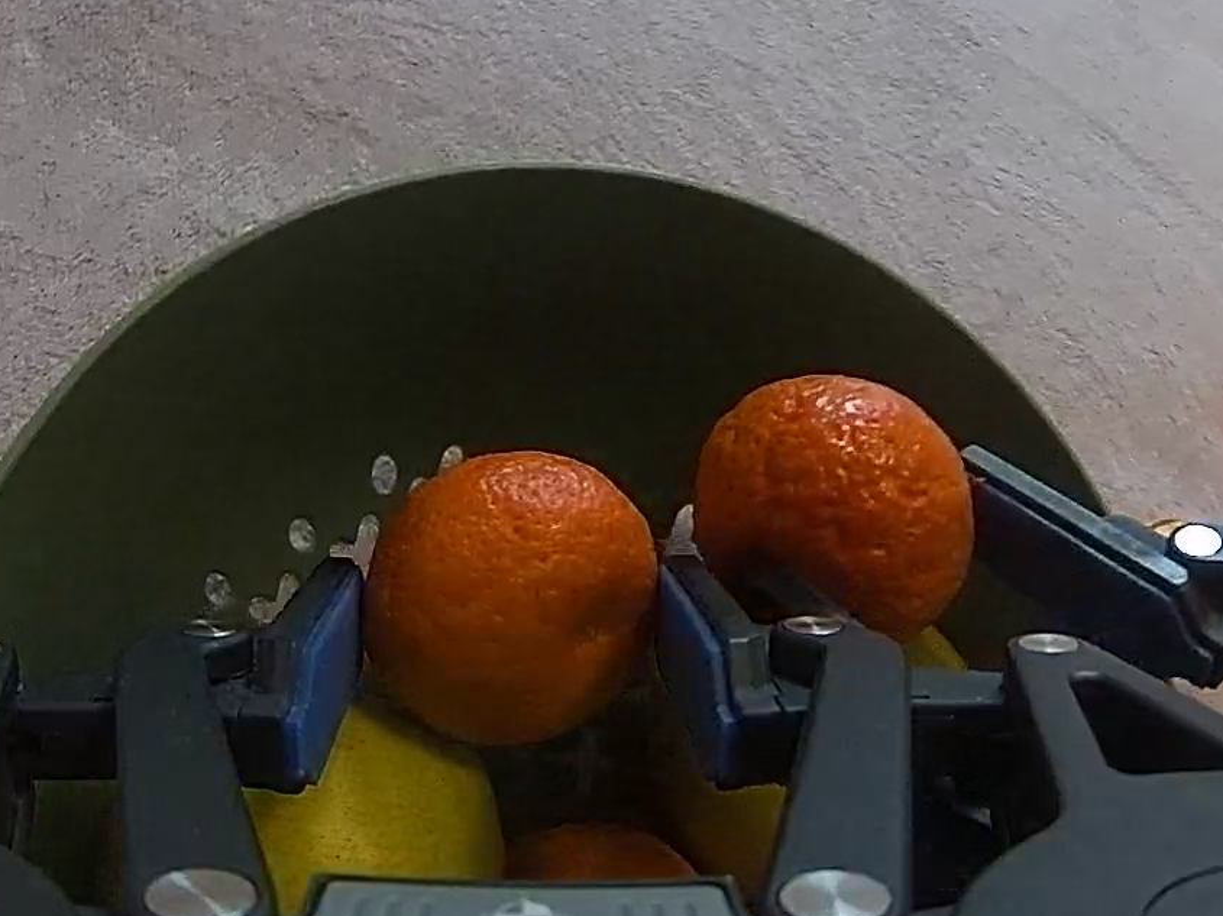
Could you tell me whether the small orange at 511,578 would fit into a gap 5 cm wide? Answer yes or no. Yes
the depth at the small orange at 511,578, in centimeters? 13.7 cm
